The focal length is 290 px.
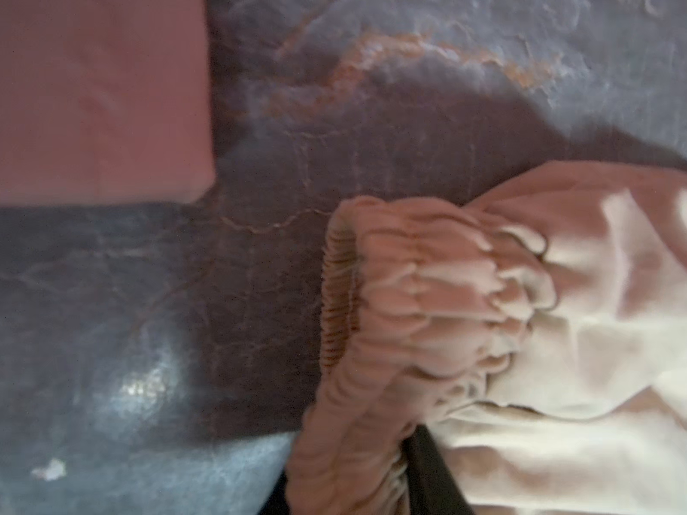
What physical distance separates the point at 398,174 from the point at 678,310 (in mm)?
99

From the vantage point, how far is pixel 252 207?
0.081m

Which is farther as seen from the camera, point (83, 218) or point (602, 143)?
point (602, 143)

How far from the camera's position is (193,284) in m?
0.081

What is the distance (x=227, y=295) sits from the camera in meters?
0.084

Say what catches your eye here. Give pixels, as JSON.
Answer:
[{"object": "waistband", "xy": [402, 290]}]

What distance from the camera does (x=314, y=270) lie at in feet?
0.292

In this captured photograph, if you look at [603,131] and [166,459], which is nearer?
[166,459]

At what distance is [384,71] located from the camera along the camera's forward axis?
3.23 inches

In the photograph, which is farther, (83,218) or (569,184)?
(569,184)

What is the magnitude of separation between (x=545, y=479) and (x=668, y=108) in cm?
15.6

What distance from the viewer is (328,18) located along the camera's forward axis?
0.075m

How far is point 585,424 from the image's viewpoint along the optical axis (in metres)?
0.100

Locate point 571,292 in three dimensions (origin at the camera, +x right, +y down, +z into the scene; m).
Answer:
(0.067, 0.009, 0.080)

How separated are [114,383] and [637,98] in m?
0.208

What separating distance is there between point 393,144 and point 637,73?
11.4cm

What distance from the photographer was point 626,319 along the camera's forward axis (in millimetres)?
83

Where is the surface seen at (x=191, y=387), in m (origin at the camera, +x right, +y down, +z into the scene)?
(-0.043, 0.035, 0.087)
